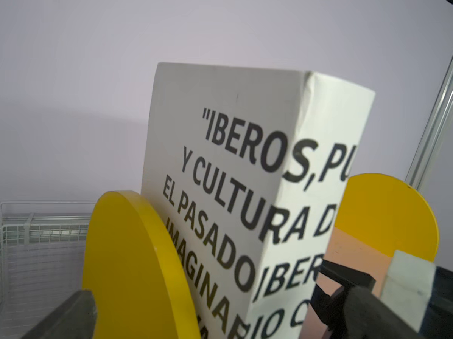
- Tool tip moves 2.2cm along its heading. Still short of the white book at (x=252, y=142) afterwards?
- Yes
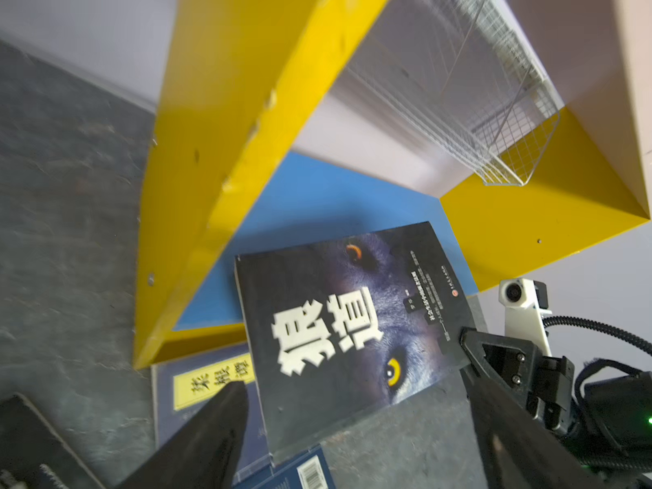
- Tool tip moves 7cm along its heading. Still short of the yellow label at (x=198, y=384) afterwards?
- Yes
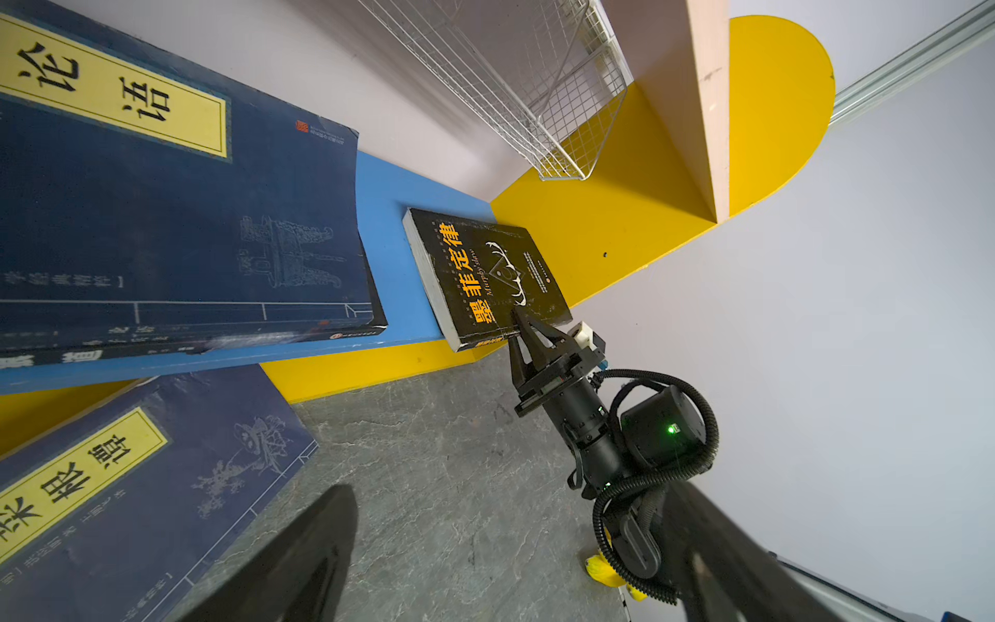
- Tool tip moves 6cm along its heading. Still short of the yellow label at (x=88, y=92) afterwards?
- Yes
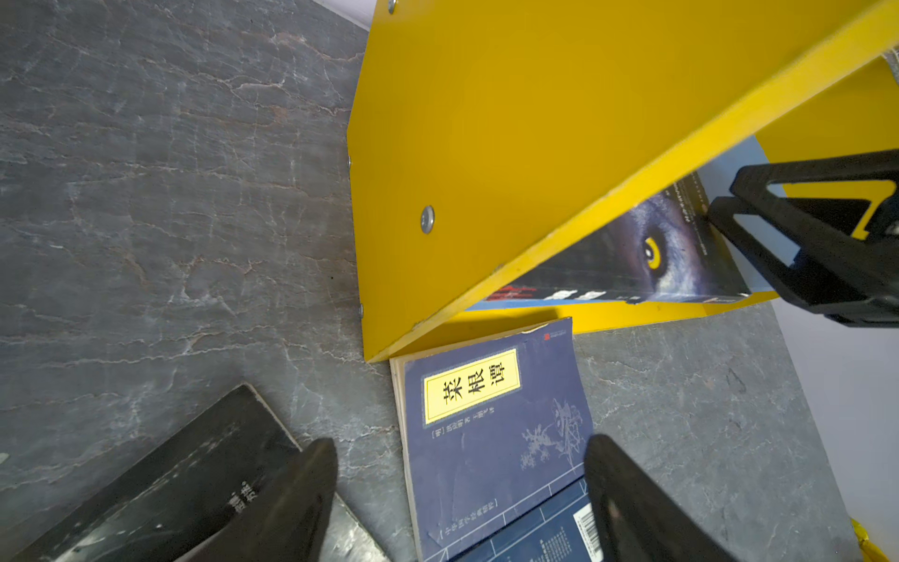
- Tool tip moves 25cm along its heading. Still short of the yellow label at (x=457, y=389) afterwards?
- No
